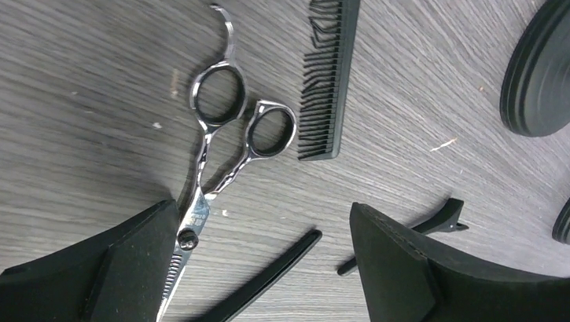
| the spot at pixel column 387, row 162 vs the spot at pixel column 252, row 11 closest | The spot at pixel column 252, row 11 |
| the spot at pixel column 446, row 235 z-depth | 0.296 m |
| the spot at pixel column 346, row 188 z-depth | 0.204 m |
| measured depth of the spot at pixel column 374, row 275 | 0.115 m |
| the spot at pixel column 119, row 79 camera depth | 0.117 m |
